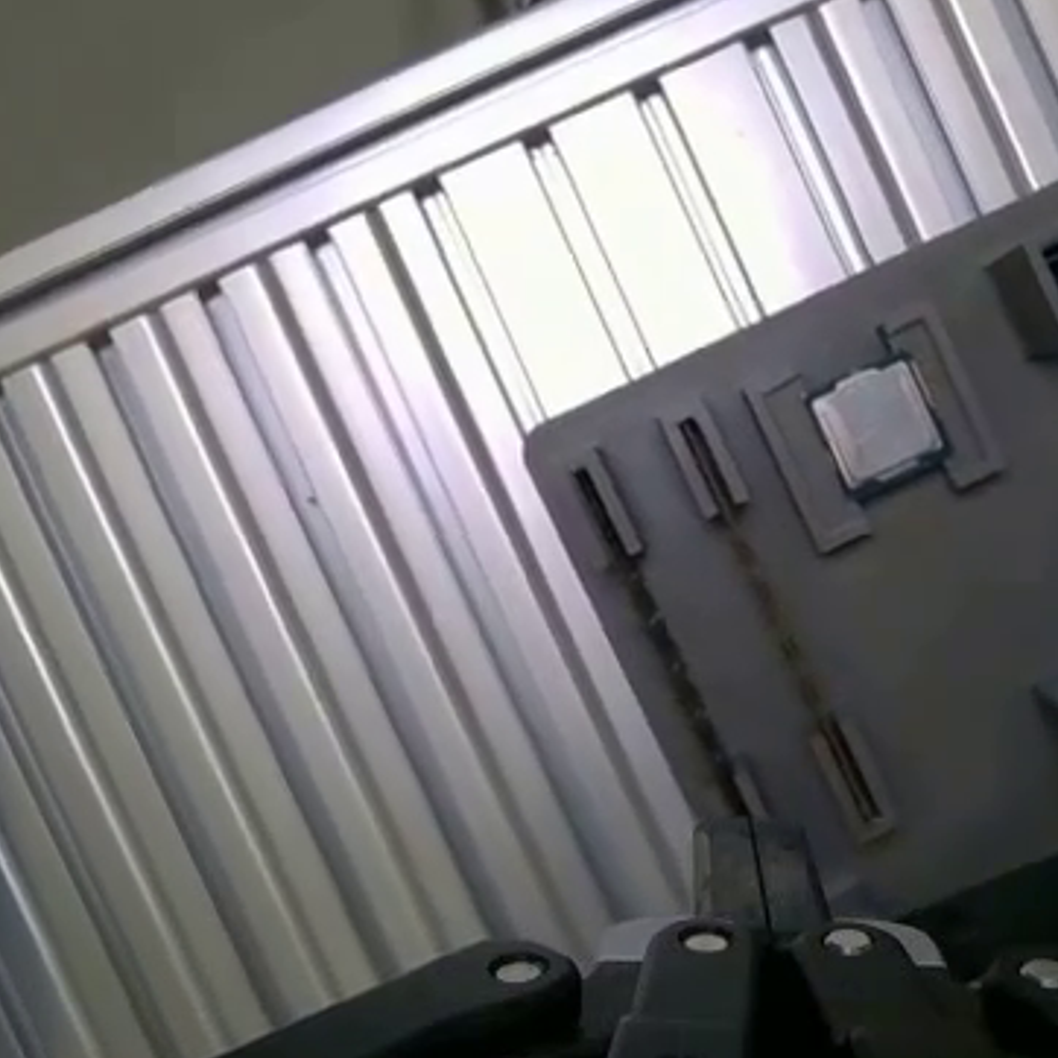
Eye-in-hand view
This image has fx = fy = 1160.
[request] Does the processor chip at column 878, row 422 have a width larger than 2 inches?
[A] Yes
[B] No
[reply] [B]
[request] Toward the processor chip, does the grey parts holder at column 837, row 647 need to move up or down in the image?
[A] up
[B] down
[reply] [A]
